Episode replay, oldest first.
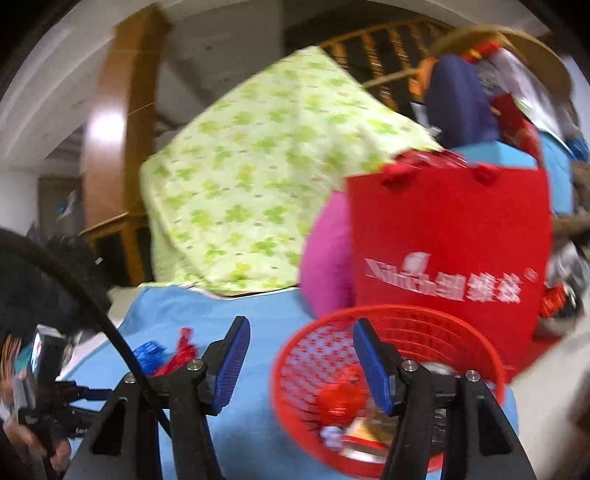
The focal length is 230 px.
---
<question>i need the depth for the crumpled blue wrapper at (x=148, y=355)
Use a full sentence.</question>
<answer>In camera coordinates, the crumpled blue wrapper at (x=148, y=355) has a depth of 36.7 cm.</answer>
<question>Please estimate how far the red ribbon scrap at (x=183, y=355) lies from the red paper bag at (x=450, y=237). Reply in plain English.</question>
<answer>Straight-line distance, the red ribbon scrap at (x=183, y=355) to the red paper bag at (x=450, y=237): 50.2 cm.</answer>
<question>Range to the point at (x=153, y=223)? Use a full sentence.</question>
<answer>The image puts the point at (x=153, y=223) at a depth of 103.2 cm.</answer>
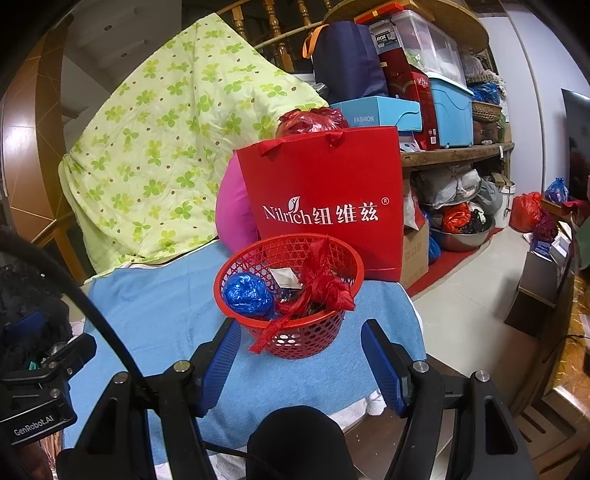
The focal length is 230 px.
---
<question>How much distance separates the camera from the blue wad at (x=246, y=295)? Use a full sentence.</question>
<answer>The camera sees the blue wad at (x=246, y=295) at a depth of 29.3 cm.</answer>
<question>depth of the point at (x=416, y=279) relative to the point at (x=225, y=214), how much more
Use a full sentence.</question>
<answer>From the viewpoint, the point at (x=416, y=279) is farther than the point at (x=225, y=214) by approximately 36.2 cm.</answer>
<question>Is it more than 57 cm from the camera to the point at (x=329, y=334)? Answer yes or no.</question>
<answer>no</answer>
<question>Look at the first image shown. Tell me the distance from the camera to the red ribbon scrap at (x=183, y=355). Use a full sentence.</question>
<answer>From the lens, the red ribbon scrap at (x=183, y=355) is about 38.7 cm away.</answer>
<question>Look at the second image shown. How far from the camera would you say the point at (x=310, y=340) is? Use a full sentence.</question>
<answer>The point at (x=310, y=340) is at a depth of 31.2 cm.</answer>
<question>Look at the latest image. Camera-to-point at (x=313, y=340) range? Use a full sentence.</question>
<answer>From the lens, the point at (x=313, y=340) is about 31.3 cm away.</answer>
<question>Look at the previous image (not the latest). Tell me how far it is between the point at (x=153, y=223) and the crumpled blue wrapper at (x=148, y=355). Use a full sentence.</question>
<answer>As the crow flies, the point at (x=153, y=223) to the crumpled blue wrapper at (x=148, y=355) is 90.3 cm.</answer>
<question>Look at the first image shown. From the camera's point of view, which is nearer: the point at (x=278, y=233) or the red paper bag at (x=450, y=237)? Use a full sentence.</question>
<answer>Between the point at (x=278, y=233) and the red paper bag at (x=450, y=237), the one that comes first in depth is the red paper bag at (x=450, y=237).</answer>
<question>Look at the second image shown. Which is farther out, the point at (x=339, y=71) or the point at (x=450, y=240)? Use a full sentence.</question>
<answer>For the point at (x=339, y=71) versus the point at (x=450, y=240), the deeper object is the point at (x=450, y=240).</answer>
